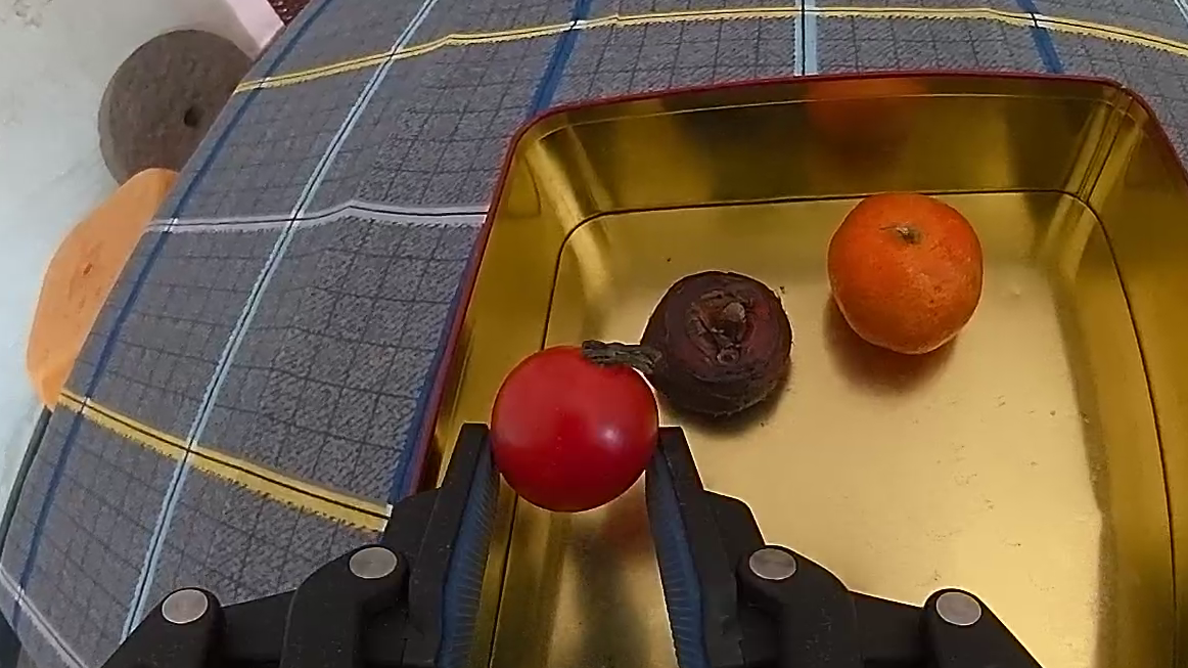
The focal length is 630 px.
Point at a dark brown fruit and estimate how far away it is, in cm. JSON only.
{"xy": [721, 345], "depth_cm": 14.4}
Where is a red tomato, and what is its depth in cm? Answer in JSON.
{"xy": [573, 429], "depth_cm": 10.5}
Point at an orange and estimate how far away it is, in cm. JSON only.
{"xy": [905, 270], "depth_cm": 12.7}
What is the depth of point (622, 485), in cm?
10.9
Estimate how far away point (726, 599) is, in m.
0.07
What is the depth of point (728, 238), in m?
0.18
